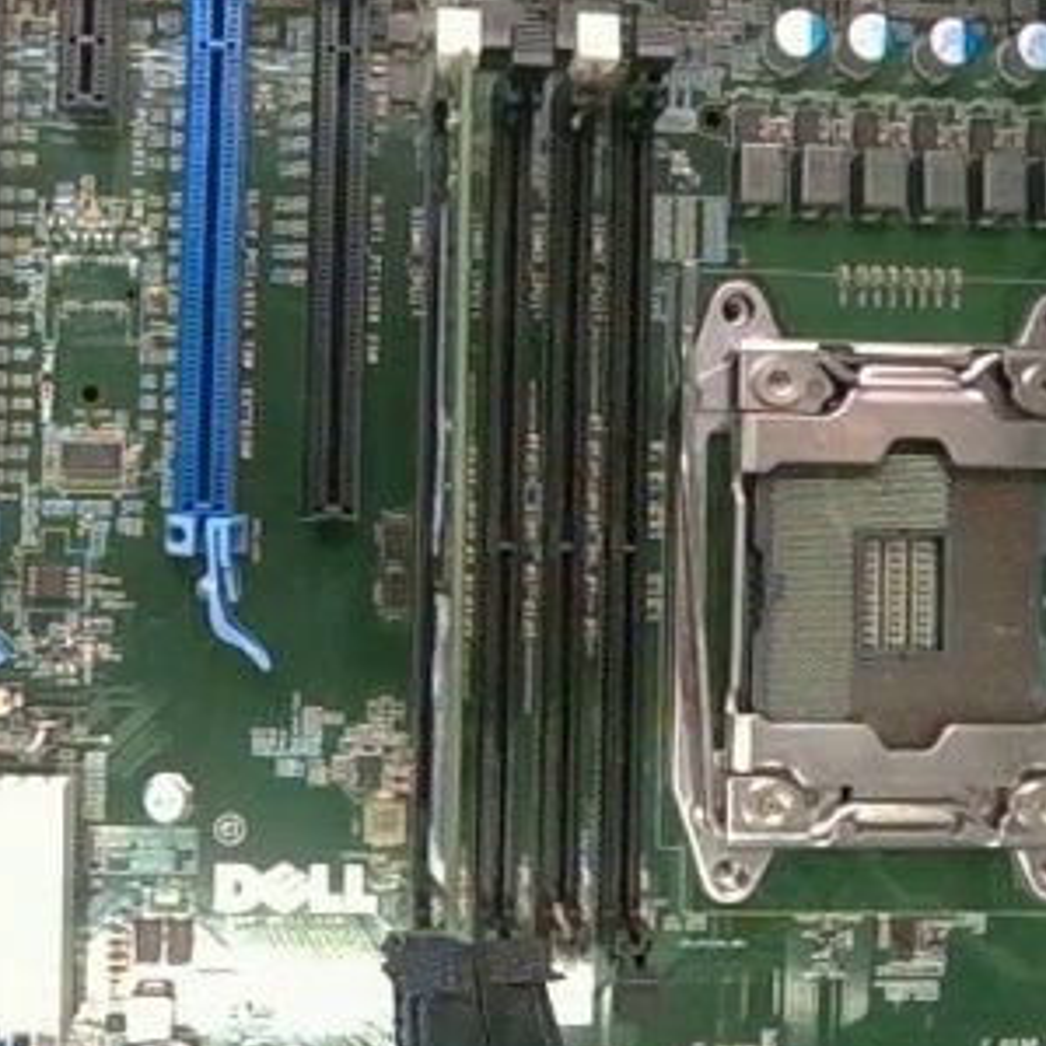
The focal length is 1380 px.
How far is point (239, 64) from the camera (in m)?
0.22
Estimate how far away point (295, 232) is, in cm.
23.0
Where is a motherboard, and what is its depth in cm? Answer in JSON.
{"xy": [540, 323], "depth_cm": 23.0}
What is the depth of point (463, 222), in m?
0.21
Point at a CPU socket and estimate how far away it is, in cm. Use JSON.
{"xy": [900, 543], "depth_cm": 23.1}
